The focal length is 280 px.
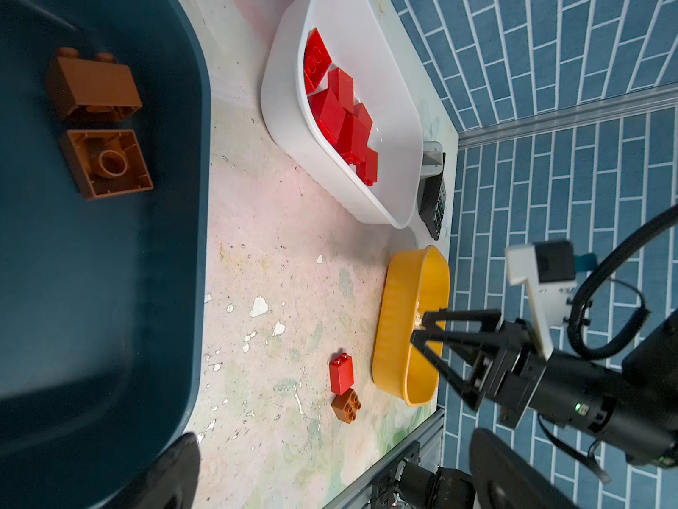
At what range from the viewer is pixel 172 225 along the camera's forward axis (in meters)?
0.17

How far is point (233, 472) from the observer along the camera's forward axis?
249mm

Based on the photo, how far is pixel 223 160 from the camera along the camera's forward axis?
0.24 m

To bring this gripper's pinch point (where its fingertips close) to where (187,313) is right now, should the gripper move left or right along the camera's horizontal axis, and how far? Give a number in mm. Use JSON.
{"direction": "left", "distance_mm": 85}

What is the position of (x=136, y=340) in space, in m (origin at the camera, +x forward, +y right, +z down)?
(0.183, -0.135, 0.054)

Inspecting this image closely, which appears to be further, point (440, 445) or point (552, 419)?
point (440, 445)

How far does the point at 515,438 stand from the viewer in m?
0.69

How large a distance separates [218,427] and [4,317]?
163mm

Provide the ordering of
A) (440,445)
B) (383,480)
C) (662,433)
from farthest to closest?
1. (440,445)
2. (383,480)
3. (662,433)

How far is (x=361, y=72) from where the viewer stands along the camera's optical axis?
36.3cm

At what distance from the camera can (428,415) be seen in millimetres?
694

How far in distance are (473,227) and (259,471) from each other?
78.9cm

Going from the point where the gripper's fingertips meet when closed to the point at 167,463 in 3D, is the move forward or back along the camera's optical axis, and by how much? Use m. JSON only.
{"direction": "back", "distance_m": 0.018}

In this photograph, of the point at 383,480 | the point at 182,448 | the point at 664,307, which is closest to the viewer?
the point at 182,448

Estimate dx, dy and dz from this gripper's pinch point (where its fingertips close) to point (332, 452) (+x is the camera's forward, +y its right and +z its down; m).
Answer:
(0.283, -0.007, 0.197)

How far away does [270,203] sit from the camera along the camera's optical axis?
11.24 inches

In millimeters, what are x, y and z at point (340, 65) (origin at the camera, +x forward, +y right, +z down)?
(355, 1, -208)

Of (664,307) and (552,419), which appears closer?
(552,419)

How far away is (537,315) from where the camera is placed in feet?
0.72

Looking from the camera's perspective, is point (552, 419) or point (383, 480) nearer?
point (552, 419)

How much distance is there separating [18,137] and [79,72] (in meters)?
0.04

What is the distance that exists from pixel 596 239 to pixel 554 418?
0.65 meters

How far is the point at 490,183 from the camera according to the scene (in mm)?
837

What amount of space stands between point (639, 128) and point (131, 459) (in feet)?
3.32

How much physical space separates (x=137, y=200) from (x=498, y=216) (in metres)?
0.85

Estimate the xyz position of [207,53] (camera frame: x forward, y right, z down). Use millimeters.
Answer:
(235, -104, -147)

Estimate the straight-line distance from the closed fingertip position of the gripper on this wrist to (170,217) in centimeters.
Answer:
15.4
